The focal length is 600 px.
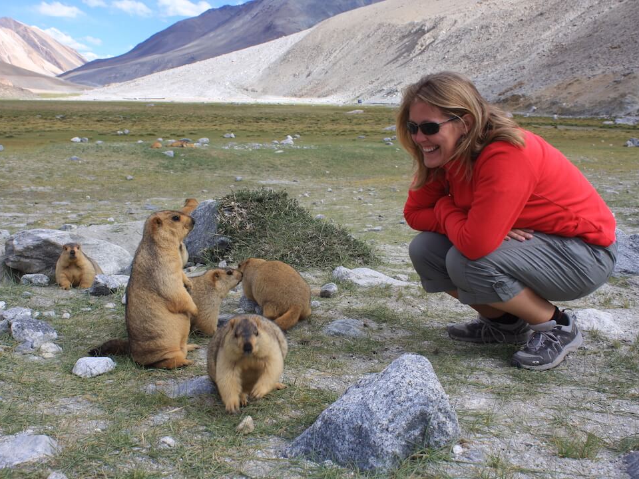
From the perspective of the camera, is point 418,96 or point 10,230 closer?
point 418,96

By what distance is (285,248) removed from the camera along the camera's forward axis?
7638 mm

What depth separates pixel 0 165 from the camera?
15773 mm

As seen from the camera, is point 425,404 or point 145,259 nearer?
point 425,404

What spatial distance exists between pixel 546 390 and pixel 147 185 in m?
12.7

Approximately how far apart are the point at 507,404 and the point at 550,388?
433 mm

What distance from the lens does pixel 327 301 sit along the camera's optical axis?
6.20 metres

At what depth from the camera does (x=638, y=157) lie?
69.9 feet

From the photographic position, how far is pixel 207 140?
74.0ft

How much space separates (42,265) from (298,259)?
3347mm

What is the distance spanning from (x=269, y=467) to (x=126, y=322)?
2138 mm

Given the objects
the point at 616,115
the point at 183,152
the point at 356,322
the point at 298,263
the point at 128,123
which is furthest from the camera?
the point at 616,115

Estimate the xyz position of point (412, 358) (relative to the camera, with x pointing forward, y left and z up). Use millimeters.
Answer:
(3464, -532, -682)

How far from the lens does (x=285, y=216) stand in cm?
834

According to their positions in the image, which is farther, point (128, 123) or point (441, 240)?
point (128, 123)

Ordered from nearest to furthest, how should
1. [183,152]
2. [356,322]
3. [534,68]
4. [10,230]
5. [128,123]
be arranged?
1. [356,322]
2. [10,230]
3. [183,152]
4. [128,123]
5. [534,68]

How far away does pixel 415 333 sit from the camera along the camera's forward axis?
5.24m

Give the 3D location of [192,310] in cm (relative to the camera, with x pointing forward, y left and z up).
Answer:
(494, 104, -58)

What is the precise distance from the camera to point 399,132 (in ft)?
15.4

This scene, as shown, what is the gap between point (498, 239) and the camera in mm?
4094

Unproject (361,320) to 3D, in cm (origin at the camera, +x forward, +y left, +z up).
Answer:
(554, -39, -75)

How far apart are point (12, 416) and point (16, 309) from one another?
2.28 meters

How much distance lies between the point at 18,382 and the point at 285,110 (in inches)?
2503
